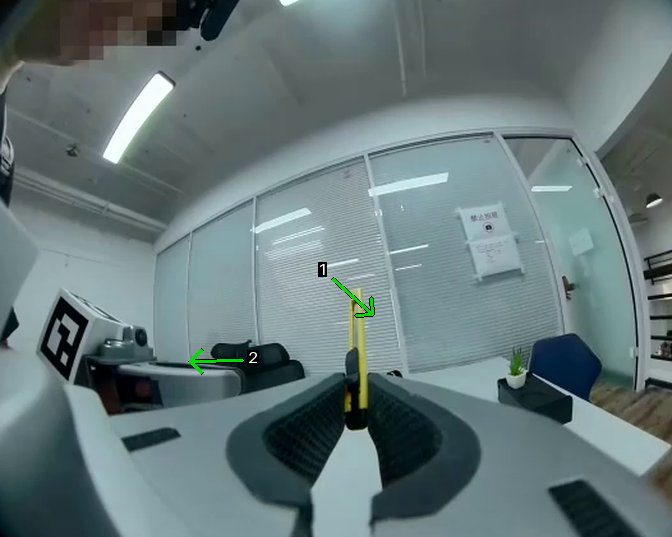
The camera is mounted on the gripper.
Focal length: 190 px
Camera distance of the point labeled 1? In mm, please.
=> 1149 mm
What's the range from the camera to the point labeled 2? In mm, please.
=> 1697 mm
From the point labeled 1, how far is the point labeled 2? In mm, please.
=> 1998 mm
